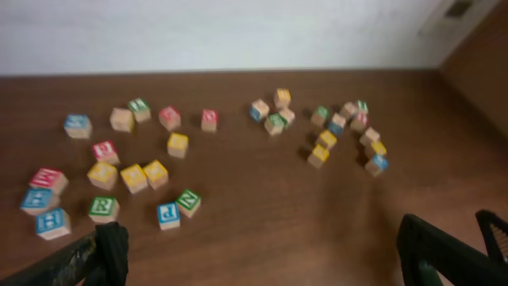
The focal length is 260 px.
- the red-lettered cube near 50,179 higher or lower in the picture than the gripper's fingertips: higher
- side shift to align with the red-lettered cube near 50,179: left by 31.4 cm
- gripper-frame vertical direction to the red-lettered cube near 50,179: down
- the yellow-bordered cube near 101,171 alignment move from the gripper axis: left by 24.9 cm / down by 15.2 cm
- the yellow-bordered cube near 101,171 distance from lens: 41.6 cm
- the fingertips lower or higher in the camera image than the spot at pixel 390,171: lower
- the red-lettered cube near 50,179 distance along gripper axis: 25.6 cm
